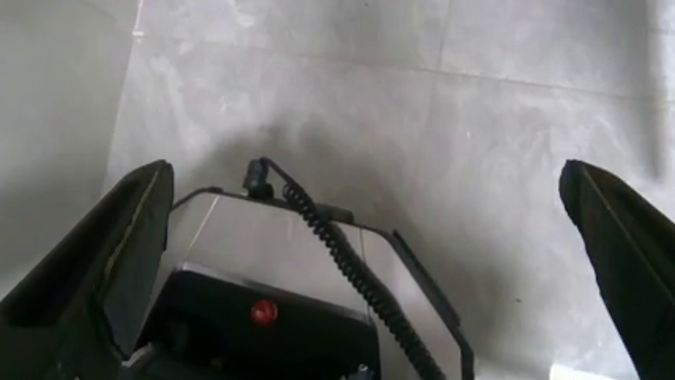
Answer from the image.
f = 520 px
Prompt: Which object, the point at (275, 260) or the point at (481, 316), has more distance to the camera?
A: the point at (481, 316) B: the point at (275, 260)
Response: A: the point at (481, 316)

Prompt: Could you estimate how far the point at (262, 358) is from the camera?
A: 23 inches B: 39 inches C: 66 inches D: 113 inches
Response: A: 23 inches

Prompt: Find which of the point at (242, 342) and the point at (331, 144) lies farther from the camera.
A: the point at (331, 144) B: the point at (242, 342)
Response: A: the point at (331, 144)

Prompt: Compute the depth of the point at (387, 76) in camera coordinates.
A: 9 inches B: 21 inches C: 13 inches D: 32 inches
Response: D: 32 inches

